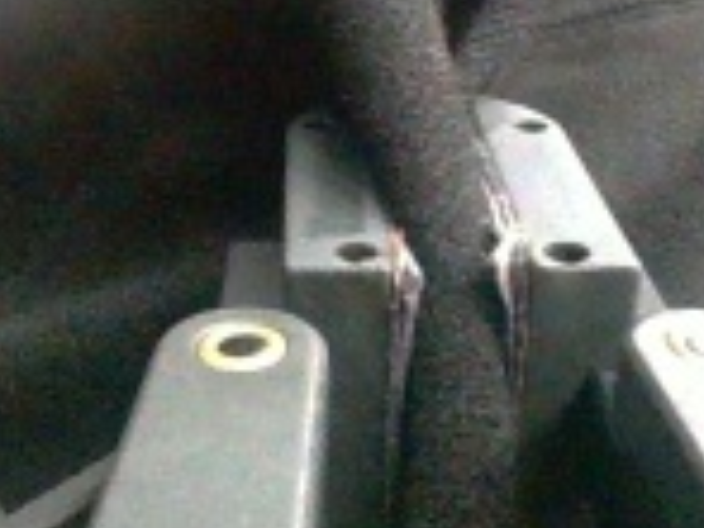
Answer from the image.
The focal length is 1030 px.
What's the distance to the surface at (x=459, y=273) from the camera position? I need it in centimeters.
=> Roughly 8.7 centimeters.
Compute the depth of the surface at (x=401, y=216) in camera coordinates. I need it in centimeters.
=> Roughly 8.9 centimeters.
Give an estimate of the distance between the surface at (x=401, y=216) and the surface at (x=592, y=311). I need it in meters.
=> Roughly 0.018 meters.
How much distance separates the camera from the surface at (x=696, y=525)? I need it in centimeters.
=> Roughly 6.5 centimeters.
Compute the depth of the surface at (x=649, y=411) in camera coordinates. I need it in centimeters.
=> Roughly 7.2 centimeters.
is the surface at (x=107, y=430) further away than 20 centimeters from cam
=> No.
